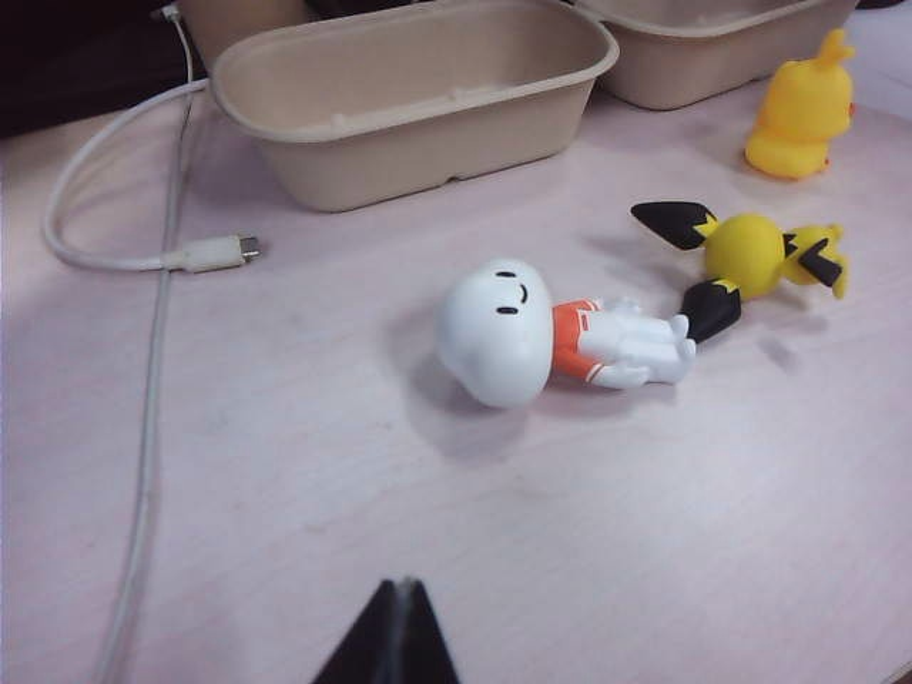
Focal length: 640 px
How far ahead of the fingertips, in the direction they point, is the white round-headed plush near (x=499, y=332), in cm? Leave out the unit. 11
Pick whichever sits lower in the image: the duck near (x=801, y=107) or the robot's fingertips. the robot's fingertips
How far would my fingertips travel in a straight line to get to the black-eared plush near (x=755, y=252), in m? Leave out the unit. 0.19
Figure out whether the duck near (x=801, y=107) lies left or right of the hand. right
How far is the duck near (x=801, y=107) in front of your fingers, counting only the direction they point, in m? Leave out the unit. 0.24
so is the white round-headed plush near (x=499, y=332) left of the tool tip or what no
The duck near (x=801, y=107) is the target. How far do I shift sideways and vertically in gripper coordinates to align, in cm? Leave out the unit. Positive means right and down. 15, -3
